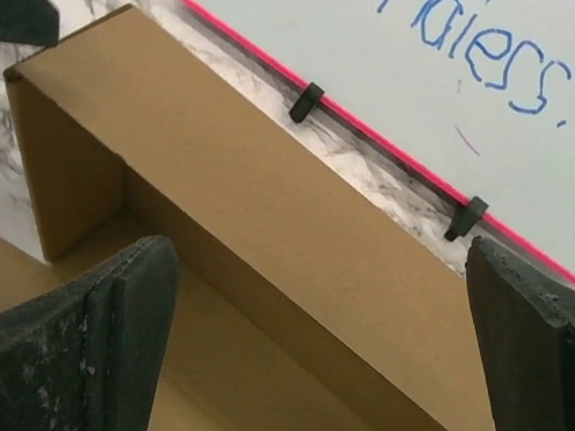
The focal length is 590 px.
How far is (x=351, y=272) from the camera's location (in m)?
0.214

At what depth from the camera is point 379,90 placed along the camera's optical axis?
439mm

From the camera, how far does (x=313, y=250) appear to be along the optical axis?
214 millimetres

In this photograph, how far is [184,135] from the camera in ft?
0.731

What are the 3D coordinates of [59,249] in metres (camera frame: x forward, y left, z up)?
(0.371, 0.137, -0.020)

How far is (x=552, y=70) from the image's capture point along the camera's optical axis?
40.2 centimetres

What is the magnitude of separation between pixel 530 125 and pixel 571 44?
0.209 feet

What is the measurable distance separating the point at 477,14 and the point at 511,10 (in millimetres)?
24

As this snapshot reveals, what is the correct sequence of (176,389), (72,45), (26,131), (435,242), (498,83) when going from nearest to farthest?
1. (72,45)
2. (26,131)
3. (176,389)
4. (498,83)
5. (435,242)

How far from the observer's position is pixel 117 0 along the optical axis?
0.476m

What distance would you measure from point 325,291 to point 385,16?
28.5cm

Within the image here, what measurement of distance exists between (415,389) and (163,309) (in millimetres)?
98

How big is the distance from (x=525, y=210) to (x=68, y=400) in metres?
0.397

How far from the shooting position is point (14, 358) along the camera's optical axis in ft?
0.269

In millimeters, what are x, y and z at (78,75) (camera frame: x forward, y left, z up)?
(222, 77, 52)

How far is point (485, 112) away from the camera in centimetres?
42.1

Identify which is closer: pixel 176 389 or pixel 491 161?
pixel 176 389

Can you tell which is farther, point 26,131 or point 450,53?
point 450,53

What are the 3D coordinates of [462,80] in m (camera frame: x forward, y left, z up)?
(0.421, -0.130, 0.099)

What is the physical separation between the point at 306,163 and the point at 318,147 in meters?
0.234

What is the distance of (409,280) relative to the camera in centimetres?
21.8

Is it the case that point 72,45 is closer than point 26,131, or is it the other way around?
point 72,45

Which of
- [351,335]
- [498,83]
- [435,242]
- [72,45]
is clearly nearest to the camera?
[351,335]
